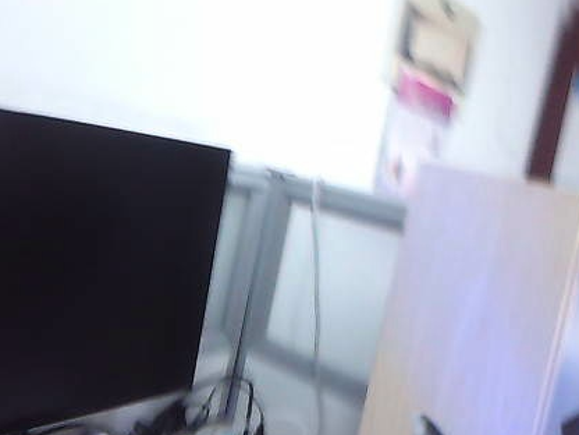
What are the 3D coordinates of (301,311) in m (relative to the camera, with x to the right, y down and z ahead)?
(0.018, 0.143, 0.970)

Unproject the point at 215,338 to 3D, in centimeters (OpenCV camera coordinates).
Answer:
(-11.6, 18.8, 100.8)

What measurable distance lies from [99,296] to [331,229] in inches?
14.65

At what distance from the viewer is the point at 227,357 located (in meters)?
1.01

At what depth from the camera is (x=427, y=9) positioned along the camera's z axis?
4.716ft

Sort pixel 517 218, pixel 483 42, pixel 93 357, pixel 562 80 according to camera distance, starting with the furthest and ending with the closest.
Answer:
pixel 562 80, pixel 483 42, pixel 93 357, pixel 517 218

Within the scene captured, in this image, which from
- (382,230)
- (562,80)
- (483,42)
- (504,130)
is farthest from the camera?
(562,80)

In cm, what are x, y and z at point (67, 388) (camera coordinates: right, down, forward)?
(-23.9, 18.3, 70.9)

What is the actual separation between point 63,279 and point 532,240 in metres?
0.48

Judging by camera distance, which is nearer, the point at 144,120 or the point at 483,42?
the point at 144,120

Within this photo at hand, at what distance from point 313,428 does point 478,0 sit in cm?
118.6

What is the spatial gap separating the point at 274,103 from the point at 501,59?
0.95m

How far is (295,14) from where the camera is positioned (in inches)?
43.93

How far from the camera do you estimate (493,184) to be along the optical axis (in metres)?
0.66

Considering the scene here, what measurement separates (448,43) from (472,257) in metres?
1.01

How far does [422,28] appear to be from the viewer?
56.58 inches

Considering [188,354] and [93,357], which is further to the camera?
[188,354]

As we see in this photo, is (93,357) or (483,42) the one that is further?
(483,42)

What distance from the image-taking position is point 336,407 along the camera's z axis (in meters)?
0.93

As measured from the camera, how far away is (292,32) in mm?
1117

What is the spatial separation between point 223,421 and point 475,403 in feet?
1.45

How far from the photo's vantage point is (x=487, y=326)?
64.8 cm

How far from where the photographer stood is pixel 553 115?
2.12 metres
